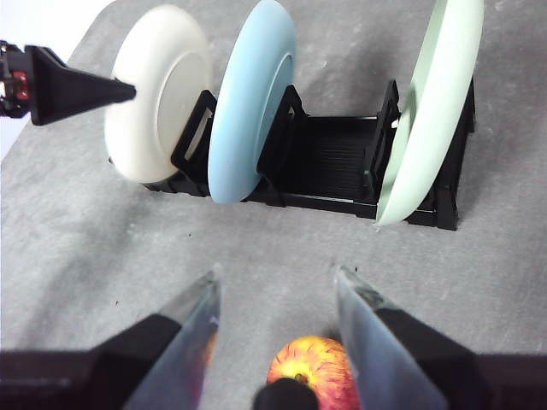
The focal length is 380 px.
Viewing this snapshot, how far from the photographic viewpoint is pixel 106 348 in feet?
0.257

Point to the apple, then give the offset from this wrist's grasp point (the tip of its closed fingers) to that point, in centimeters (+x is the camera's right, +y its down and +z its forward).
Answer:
[313, 366], offset (2.4, 9.2, 14.6)

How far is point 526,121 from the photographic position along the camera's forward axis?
1.187ft

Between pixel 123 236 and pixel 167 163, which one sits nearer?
pixel 167 163

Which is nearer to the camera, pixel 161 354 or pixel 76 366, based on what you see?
pixel 76 366

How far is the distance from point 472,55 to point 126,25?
800 mm

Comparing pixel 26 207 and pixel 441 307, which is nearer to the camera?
pixel 441 307

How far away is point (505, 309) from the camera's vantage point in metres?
0.302

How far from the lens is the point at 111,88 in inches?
13.04

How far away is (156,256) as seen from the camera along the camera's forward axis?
1.578 feet

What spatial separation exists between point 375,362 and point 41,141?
2.705 ft

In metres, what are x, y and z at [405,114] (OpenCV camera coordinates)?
(0.128, -0.091, 0.395)

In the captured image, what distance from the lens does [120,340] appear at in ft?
0.271

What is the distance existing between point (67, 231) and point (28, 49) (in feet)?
1.175

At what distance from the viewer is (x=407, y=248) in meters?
0.356

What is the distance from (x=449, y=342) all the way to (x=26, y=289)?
2.067 ft

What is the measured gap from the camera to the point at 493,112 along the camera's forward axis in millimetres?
380

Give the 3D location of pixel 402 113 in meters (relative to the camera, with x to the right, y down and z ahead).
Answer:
(0.127, -0.094, 0.400)
